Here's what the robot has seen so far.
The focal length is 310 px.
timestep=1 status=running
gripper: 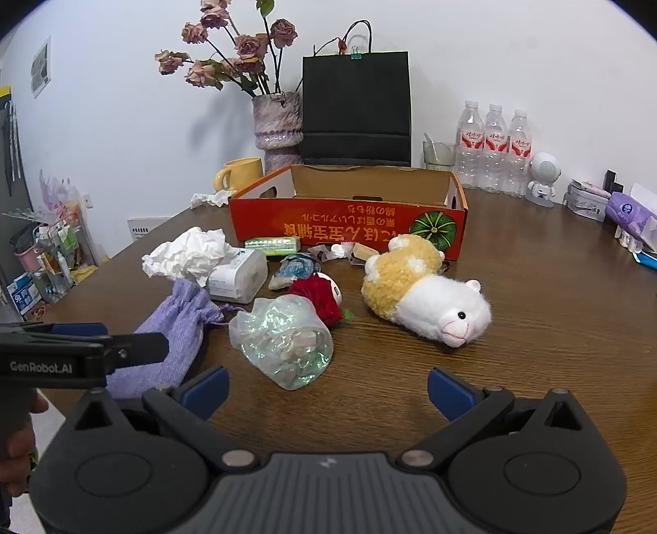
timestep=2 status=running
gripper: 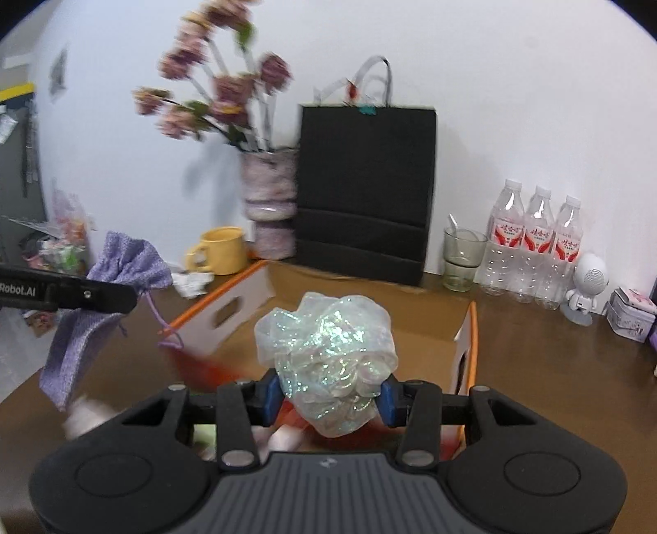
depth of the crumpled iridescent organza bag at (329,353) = 4.9 in.
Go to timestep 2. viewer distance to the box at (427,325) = 16.8 in.
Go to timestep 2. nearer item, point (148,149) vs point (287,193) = Point (287,193).
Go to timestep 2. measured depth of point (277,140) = 25.3 in.
